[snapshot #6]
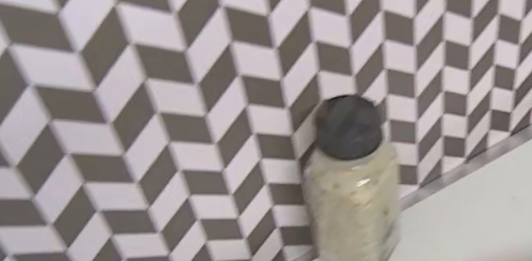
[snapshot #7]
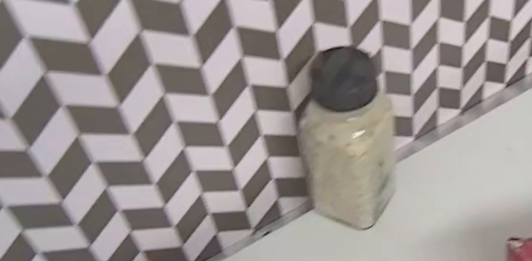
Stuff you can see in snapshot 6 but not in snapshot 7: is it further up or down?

up

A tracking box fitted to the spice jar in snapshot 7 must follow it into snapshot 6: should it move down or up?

down

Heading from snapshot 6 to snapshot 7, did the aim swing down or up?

down

